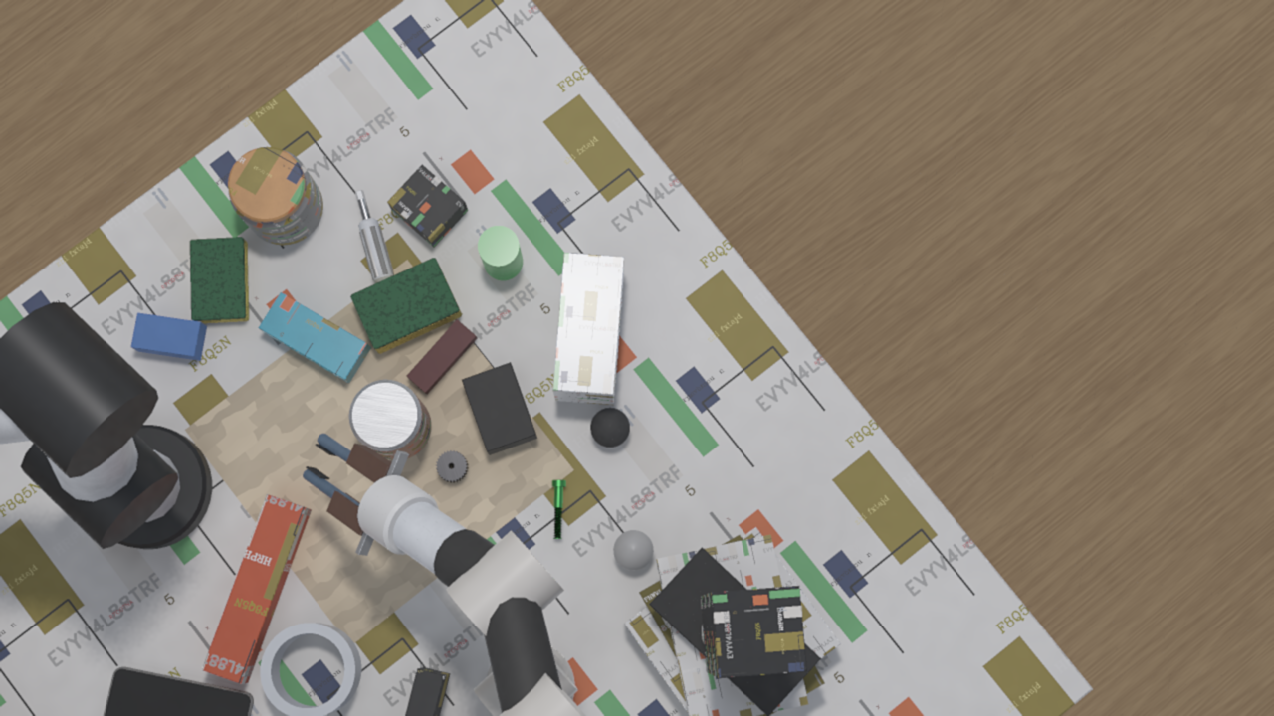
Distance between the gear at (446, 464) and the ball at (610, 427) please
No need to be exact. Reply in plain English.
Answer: I'd say 0.2 metres.
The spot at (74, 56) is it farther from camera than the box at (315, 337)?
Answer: Yes
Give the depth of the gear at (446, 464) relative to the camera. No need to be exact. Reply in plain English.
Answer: The depth is 1.9 metres.
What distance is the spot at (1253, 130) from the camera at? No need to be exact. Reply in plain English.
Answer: It's 3.0 metres away.
